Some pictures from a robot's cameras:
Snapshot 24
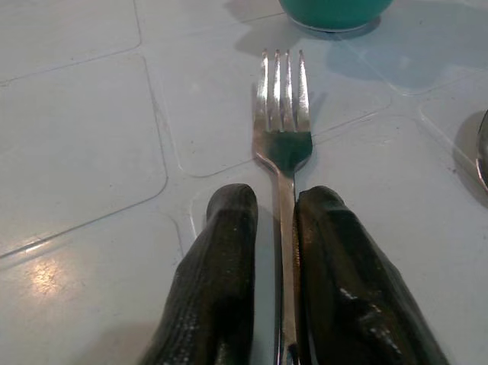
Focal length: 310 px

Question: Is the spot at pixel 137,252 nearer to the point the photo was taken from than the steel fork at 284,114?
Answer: yes

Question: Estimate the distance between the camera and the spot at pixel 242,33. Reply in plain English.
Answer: From the viewpoint of this photo, the spot at pixel 242,33 is 18.1 cm away.

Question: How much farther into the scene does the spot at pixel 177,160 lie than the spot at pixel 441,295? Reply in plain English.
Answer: Taking the spot at pixel 441,295 as the reference, the spot at pixel 177,160 is farther away by 3.3 cm.

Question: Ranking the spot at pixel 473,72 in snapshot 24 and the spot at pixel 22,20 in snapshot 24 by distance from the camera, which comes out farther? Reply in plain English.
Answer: Between the spot at pixel 473,72 in snapshot 24 and the spot at pixel 22,20 in snapshot 24, the greater distance from the camera belongs to the spot at pixel 22,20 in snapshot 24.

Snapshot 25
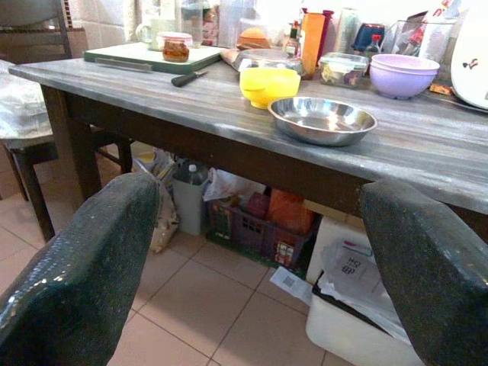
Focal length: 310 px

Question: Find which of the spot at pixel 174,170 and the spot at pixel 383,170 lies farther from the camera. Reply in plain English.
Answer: Between the spot at pixel 174,170 and the spot at pixel 383,170, the greater distance from the camera belongs to the spot at pixel 174,170.

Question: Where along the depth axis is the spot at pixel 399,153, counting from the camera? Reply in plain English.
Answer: The depth of the spot at pixel 399,153 is 43.4 cm.

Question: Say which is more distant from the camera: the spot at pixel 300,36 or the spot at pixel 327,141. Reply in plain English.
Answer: Out of the spot at pixel 300,36 and the spot at pixel 327,141, the one further from the camera is the spot at pixel 300,36.

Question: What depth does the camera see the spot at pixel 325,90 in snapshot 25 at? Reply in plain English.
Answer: Relative to the camera, the spot at pixel 325,90 in snapshot 25 sits at a depth of 71.3 cm.

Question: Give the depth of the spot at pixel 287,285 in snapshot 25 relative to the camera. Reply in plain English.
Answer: In camera coordinates, the spot at pixel 287,285 in snapshot 25 has a depth of 110.7 cm.

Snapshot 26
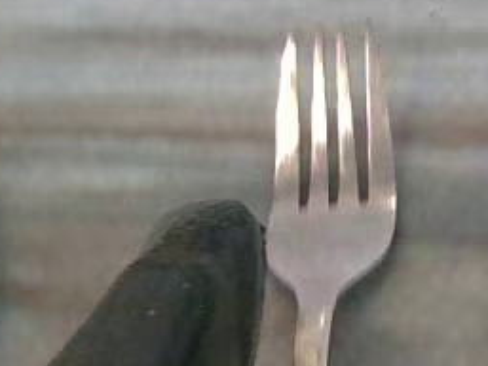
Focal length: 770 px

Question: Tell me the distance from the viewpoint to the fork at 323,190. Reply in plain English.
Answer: The camera sees the fork at 323,190 at a depth of 14.2 cm.

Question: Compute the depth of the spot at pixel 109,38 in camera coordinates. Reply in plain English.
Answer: The scene depth at the spot at pixel 109,38 is 20.9 cm.

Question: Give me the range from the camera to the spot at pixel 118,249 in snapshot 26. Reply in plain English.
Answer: In camera coordinates, the spot at pixel 118,249 in snapshot 26 has a depth of 14.9 cm.

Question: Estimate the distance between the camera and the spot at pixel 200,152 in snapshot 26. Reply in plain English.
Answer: The spot at pixel 200,152 in snapshot 26 is at a depth of 16.4 cm.

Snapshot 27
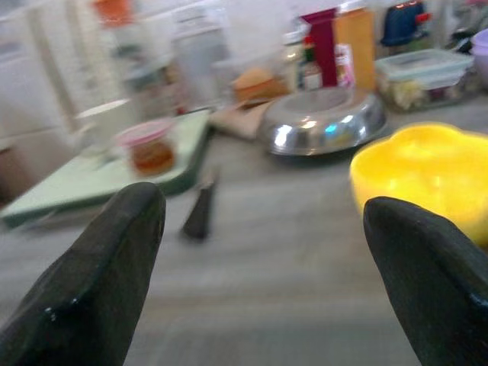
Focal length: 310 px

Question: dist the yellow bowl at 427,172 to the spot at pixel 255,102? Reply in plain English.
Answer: The straight-line distance between the yellow bowl at 427,172 and the spot at pixel 255,102 is 30.8 cm.

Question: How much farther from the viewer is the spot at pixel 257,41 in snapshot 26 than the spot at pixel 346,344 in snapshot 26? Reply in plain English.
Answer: The difference in camera distance, the spot at pixel 257,41 in snapshot 26 minus the spot at pixel 346,344 in snapshot 26, is 7.1 cm.

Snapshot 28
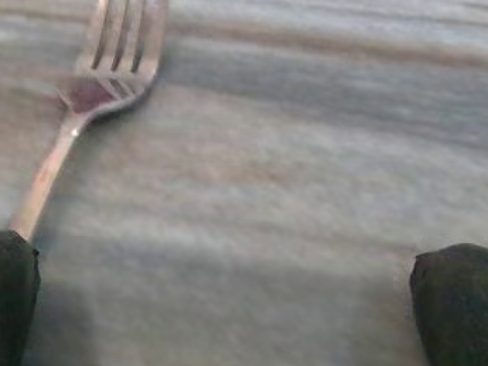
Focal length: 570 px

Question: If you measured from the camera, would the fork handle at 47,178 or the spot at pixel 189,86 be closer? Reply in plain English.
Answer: Out of the fork handle at 47,178 and the spot at pixel 189,86, closest to the camera is the fork handle at 47,178.

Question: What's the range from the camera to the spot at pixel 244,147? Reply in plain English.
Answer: The camera is separated from the spot at pixel 244,147 by 13.5 cm.

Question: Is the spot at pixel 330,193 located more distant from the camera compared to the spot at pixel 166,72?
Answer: no

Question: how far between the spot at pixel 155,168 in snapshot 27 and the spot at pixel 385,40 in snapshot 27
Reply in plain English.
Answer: A straight line from the spot at pixel 155,168 in snapshot 27 to the spot at pixel 385,40 in snapshot 27 would be 51.7 cm long.

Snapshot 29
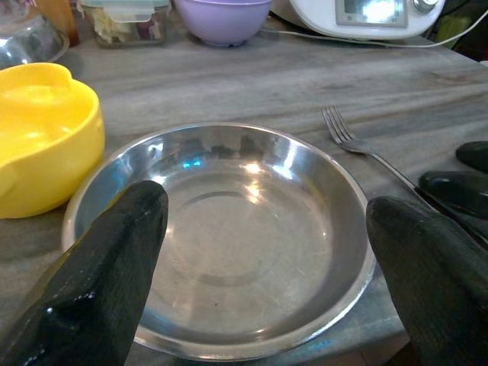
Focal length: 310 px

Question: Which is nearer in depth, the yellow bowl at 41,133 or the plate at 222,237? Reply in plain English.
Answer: For the yellow bowl at 41,133 versus the plate at 222,237, closer to the camera is the plate.

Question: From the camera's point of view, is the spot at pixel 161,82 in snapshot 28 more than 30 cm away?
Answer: no

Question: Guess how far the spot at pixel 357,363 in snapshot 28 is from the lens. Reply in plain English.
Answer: Looking through the camera, the spot at pixel 357,363 in snapshot 28 is about 9.7 cm away.

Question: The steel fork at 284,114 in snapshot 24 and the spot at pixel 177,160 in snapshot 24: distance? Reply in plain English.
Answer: The estimated distance from the spot at pixel 177,160 in snapshot 24 to the steel fork at 284,114 in snapshot 24 is 5.1 cm.

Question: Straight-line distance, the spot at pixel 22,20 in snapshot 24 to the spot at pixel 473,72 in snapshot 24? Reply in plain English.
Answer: The direct distance between the spot at pixel 22,20 in snapshot 24 and the spot at pixel 473,72 in snapshot 24 works out to 25.9 cm.

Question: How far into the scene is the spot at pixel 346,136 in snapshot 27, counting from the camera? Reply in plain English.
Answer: The estimated depth of the spot at pixel 346,136 in snapshot 27 from the camera is 36.1 cm.

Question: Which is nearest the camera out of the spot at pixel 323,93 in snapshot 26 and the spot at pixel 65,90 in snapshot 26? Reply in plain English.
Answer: In the depth comparison of the spot at pixel 323,93 in snapshot 26 and the spot at pixel 65,90 in snapshot 26, the closer one is the spot at pixel 323,93 in snapshot 26.

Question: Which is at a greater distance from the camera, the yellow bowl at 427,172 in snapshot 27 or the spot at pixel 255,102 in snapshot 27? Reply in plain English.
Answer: Of the two, the yellow bowl at 427,172 in snapshot 27 and the spot at pixel 255,102 in snapshot 27, the farther is the spot at pixel 255,102 in snapshot 27.

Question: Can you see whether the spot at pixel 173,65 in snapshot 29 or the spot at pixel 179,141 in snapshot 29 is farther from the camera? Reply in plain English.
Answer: When the spot at pixel 173,65 in snapshot 29 and the spot at pixel 179,141 in snapshot 29 are compared by camera distance, the farther is the spot at pixel 173,65 in snapshot 29.

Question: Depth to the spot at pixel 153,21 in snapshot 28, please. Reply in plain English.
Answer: From where the picture was taken, the spot at pixel 153,21 in snapshot 28 is about 17.4 cm away.

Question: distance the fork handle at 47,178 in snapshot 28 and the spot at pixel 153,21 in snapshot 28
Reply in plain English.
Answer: The distance separating the fork handle at 47,178 in snapshot 28 and the spot at pixel 153,21 in snapshot 28 is roughly 7.0 cm.

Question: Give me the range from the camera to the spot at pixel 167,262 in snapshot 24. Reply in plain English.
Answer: The spot at pixel 167,262 in snapshot 24 appears at a camera distance of 9.4 cm.

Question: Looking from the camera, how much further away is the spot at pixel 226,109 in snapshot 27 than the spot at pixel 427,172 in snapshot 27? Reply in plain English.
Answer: With the spot at pixel 427,172 in snapshot 27 set to zero depth, the spot at pixel 226,109 in snapshot 27 sits at 29.0 cm.

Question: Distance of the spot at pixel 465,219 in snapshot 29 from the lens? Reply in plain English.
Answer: The spot at pixel 465,219 in snapshot 29 sits 21.6 cm from the camera.

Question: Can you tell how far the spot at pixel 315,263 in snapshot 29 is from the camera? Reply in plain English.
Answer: The spot at pixel 315,263 in snapshot 29 lies at roughly 18.1 cm from the camera.

